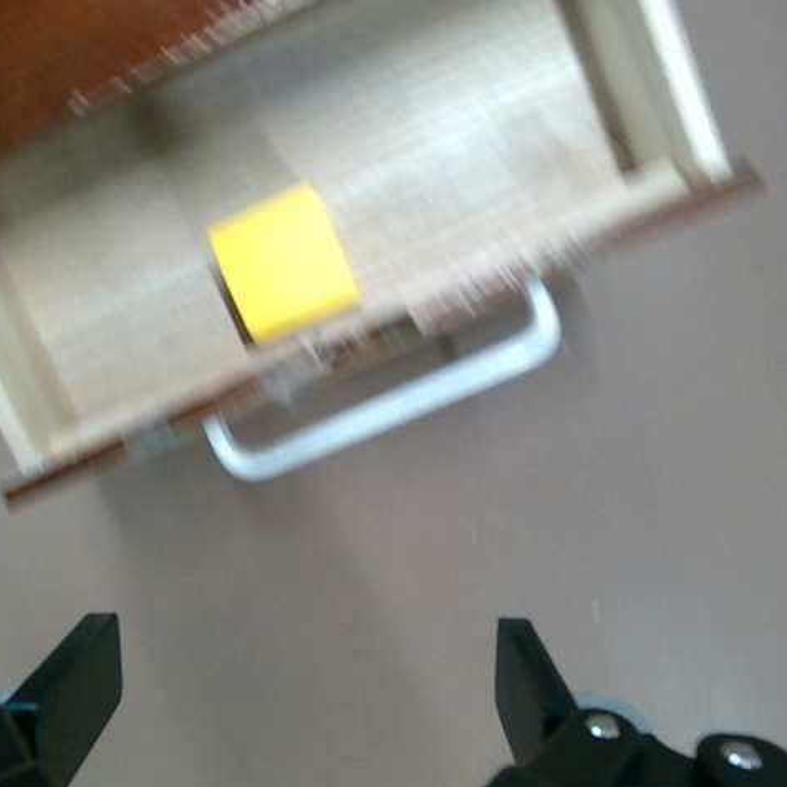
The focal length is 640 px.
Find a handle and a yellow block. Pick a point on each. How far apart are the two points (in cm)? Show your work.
Handle: pixel (527, 348), depth ~ 29.1 cm
Yellow block: pixel (280, 257), depth ~ 26.7 cm
Gap across the image ~ 11.5 cm
Depth gap = 29.1 - 26.7 = 2.4 cm
Distance = sqrt(gap across the image**2 + depth gap**2) = sqrt(11.5**2 + 2.4**2) = 11.7 cm
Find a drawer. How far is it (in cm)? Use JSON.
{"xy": [482, 141], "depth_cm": 30.4}
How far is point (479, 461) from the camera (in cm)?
44.1
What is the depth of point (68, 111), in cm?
22.3
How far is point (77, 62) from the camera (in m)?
0.221
